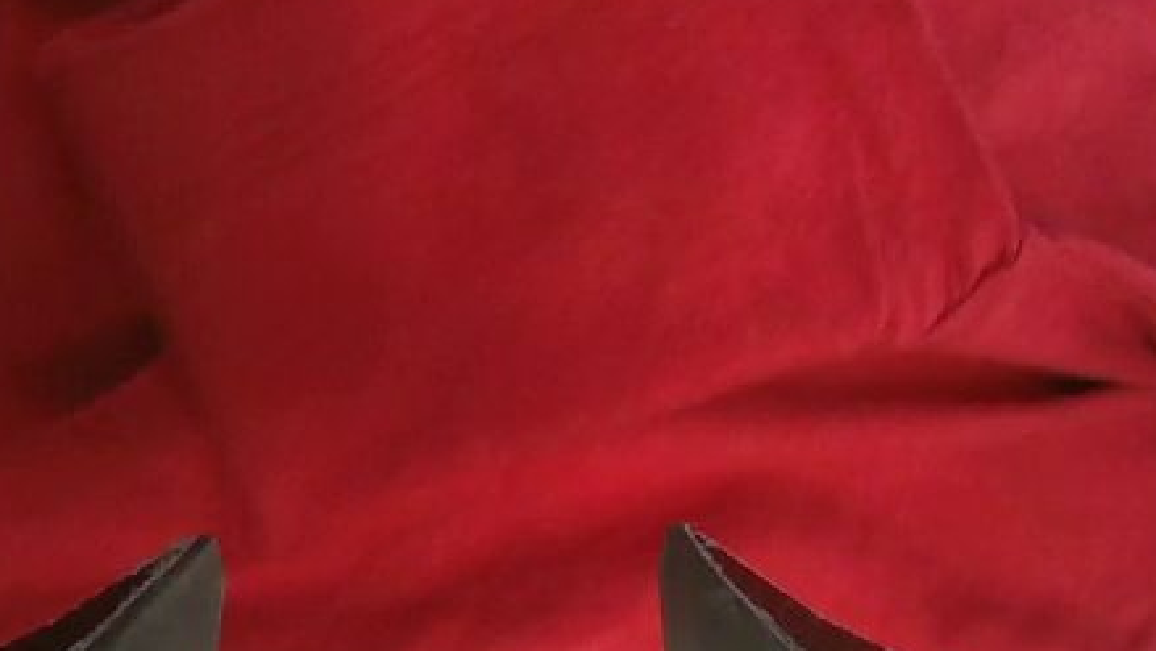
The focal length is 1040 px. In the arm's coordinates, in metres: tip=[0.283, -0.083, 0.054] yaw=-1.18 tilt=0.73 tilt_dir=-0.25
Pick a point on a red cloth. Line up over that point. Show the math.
Red cloth: pixel (441, 198)
Where the gripper would land: (346, 493)
Gap right in the picture ~ 0.021 m
Gap up in the picture ~ 0.048 m
Picture right, in the arm's axes = (cos(yaw), sin(yaw)) = (cos(-1.18), sin(-1.18)) = (0.381, -0.925)
Picture up, in the arm's axes = (-sin(yaw), cos(yaw)) = (0.925, 0.381)
Move = gap right * picture right + gap up * picture up = 0.021 * (0.381, -0.925) + 0.048 * (0.925, 0.381) = (0.052, -0.001) m
Goal = tip + move = (0.283, -0.083) + (0.052, -0.001) = (0.335, -0.084) m
Distance to move = sqrt(0.052**2 + (-0.001)**2) = 0.052 m
Already lined up (within 0.02 m)? 0.052 >= 0.02, so no
